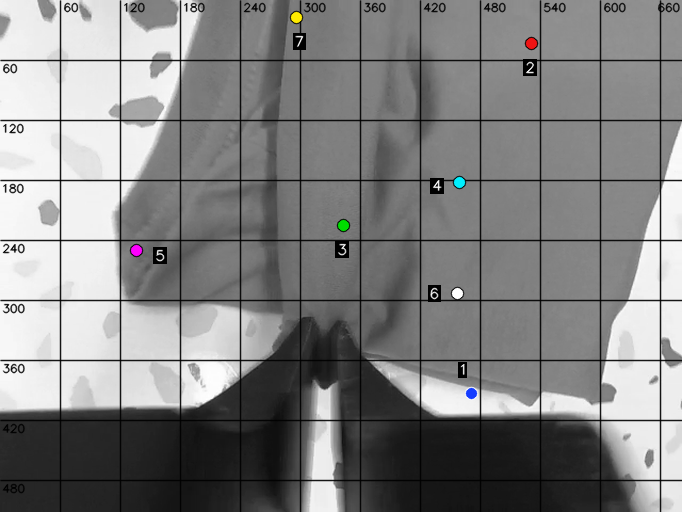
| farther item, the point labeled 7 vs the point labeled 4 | point labeled 4 |
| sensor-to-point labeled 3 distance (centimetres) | 14.4 |
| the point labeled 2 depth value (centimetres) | 18.0 |
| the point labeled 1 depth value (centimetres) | 20.9 |
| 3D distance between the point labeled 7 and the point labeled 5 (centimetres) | 11.0 |
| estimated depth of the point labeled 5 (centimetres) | 16.9 |
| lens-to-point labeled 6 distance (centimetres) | 18.3 |
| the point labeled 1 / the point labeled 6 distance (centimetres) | 6.0 |
